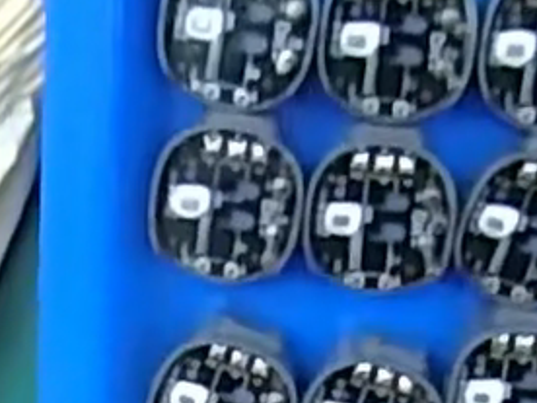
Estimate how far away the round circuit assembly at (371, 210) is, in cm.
21.4
